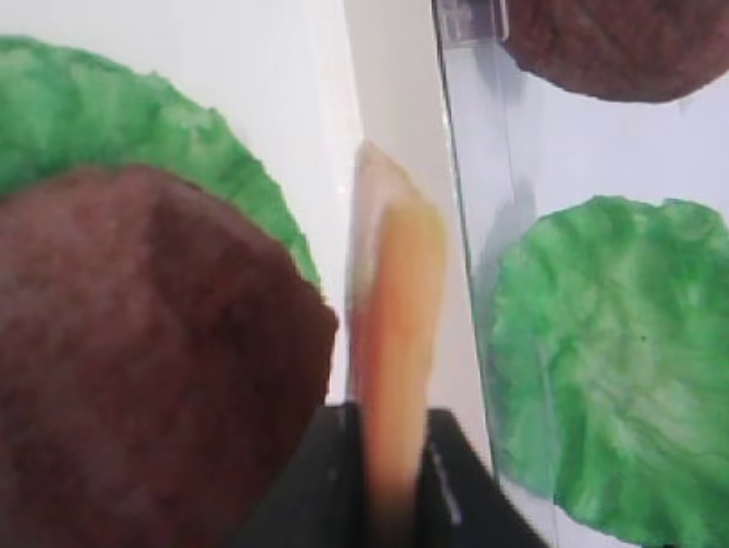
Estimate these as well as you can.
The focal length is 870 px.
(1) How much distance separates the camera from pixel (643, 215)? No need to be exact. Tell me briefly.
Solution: It's 264 millimetres away.
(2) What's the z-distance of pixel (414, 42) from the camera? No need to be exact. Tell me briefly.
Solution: 235 millimetres.
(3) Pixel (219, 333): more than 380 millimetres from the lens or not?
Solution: nope
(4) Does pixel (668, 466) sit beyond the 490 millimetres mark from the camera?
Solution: nope
